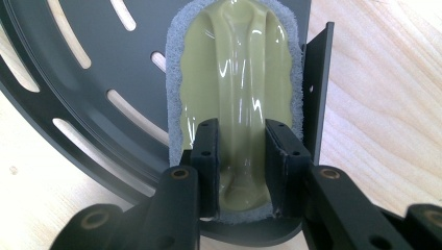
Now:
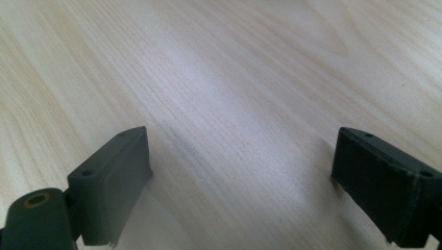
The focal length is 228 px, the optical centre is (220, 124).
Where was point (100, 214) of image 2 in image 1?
on the gripper
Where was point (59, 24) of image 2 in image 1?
out of view
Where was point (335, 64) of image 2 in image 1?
out of view
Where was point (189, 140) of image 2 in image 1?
out of view
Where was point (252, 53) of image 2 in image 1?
out of view
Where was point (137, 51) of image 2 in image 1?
out of view
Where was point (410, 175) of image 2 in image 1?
on the gripper
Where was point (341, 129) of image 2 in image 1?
on the gripper
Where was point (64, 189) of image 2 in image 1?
on the gripper
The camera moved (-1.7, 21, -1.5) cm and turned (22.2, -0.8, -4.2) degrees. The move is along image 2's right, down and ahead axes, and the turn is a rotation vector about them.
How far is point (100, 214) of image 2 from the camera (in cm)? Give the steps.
Same point in image 1: it moves with the camera, so can't triangulate
Depth ≈ 6.0 cm
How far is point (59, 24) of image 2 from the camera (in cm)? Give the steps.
Same point in image 1: out of view, so can't triangulate
Depth ≈ 13.0 cm
